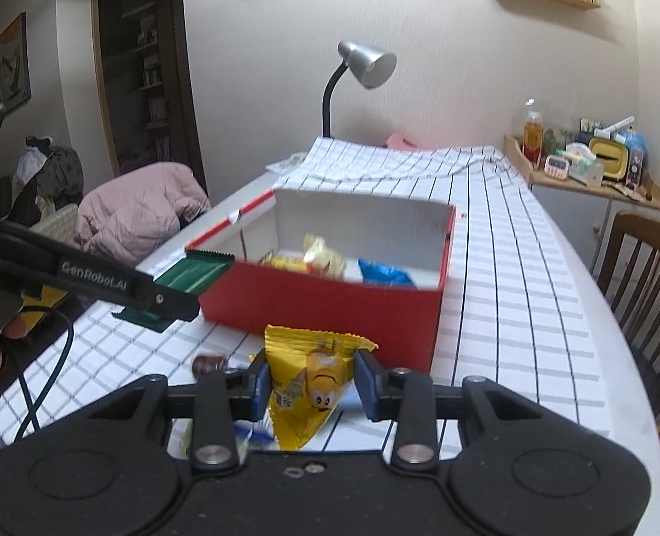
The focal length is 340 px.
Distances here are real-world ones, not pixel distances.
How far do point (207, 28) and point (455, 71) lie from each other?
39.01 inches

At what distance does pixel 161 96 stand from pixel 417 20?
2.768m

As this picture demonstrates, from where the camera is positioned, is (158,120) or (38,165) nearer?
(38,165)

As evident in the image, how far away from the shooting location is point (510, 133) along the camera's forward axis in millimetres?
1043

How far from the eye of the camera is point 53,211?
4.924 feet

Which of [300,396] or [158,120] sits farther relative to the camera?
[158,120]

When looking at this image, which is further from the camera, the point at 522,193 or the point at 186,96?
the point at 186,96

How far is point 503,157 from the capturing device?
0.909 m

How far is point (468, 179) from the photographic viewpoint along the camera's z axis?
88.5 cm

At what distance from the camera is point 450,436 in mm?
258

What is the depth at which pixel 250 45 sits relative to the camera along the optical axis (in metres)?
1.114

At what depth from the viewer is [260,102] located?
122.8 cm

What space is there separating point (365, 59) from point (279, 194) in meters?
0.589

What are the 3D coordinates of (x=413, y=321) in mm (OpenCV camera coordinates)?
(72, 46, 290)

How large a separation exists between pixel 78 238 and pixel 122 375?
3.154 feet

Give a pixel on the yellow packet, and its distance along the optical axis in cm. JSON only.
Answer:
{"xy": [311, 376], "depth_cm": 12.7}

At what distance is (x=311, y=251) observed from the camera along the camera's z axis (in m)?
0.460

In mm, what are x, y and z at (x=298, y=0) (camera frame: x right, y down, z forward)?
(-104, -993, 985)
